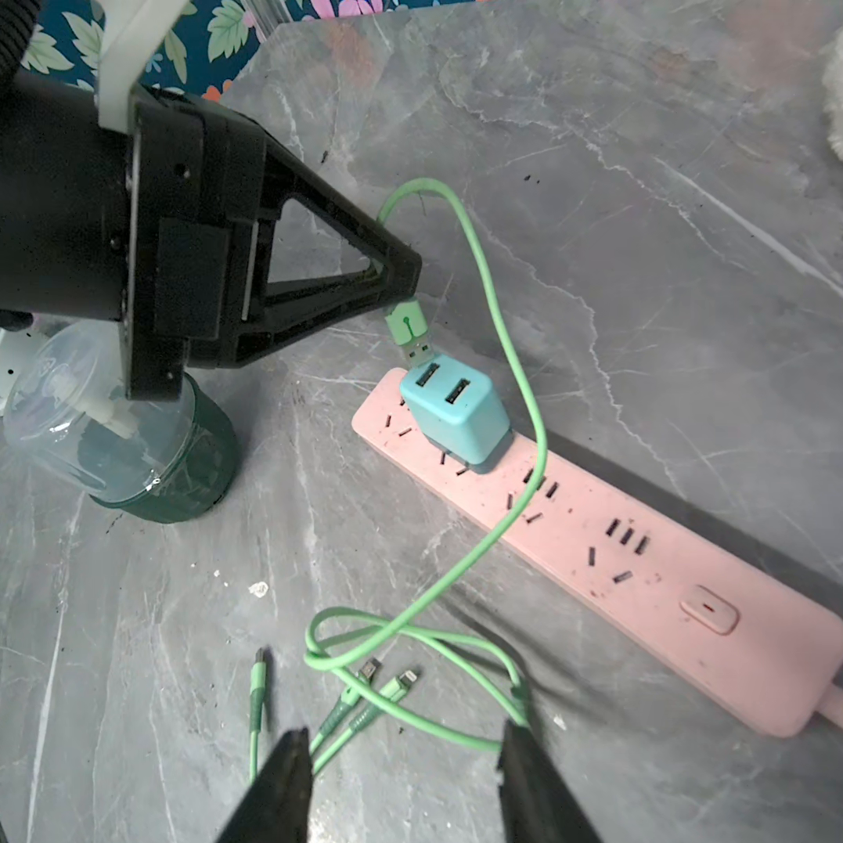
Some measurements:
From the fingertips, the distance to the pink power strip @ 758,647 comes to 15 cm.
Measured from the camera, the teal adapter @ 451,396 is 22 cm away.
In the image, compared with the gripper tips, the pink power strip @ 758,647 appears higher.
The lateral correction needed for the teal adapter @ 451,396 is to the right.
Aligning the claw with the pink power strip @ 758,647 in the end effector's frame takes 12 cm to the right and 5 cm down.
